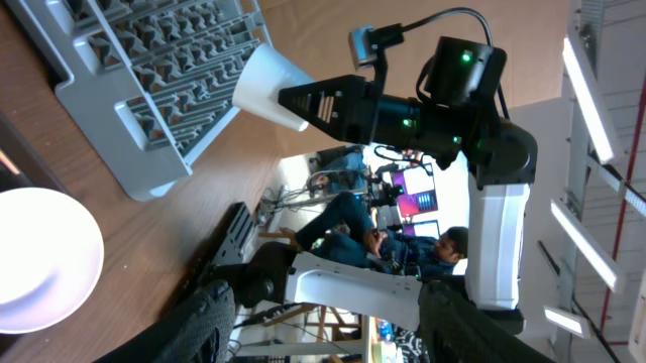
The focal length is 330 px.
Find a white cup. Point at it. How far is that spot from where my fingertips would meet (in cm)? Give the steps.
Where the fingertips would meet: at (322, 298), depth ≈ 9.5 cm
White cup: at (270, 75), depth ≈ 33.8 cm
Forward = object depth - fingertip depth = 33.8 - 9.5 = 24.3 cm
Right of the fingertips ≈ -5.6 cm
Down from the fingertips ≈ -14.5 cm
Distance = √(forward² + right² + down²) = √(24.3² + (-5.6)² + (-14.5)²) = 28.8 cm
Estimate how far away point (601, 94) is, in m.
3.090
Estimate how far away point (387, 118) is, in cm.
35.1
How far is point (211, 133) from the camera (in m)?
0.584
